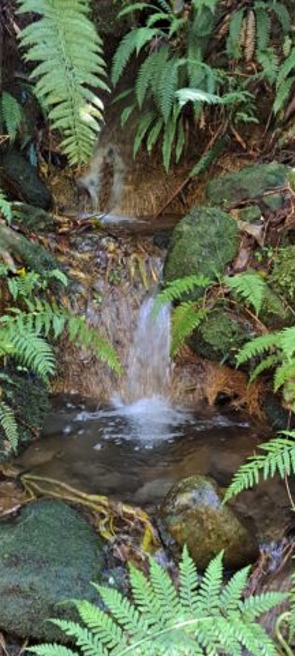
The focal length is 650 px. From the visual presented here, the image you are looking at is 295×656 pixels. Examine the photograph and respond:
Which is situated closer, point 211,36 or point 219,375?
point 219,375

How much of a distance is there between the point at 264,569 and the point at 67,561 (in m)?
0.89

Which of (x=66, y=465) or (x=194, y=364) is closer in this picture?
(x=66, y=465)

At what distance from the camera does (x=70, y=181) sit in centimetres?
626

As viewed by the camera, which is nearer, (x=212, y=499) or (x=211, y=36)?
(x=212, y=499)

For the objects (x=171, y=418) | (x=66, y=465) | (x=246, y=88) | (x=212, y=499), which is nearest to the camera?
(x=212, y=499)

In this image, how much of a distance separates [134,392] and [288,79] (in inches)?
104

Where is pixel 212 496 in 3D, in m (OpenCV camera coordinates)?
(0.31, 0.81, 3.10)

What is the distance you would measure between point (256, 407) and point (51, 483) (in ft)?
4.53

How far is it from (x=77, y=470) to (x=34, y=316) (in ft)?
3.13

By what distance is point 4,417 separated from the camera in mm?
3441

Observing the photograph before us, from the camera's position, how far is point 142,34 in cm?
524

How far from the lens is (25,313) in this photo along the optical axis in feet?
11.8

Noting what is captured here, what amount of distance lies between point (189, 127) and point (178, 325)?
270 centimetres

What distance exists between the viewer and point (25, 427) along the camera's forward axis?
3861mm

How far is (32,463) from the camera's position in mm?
3645

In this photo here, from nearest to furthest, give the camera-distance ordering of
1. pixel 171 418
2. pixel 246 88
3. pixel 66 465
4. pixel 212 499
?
pixel 212 499, pixel 66 465, pixel 171 418, pixel 246 88

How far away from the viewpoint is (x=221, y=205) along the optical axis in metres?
4.52

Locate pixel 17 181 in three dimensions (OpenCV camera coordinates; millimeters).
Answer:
(-1094, -1225, 5536)

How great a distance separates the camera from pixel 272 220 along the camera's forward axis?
4.13m

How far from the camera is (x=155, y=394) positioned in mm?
4530

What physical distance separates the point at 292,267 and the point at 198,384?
107 centimetres

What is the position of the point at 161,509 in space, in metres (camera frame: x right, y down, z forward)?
(0.07, 0.90, 3.21)
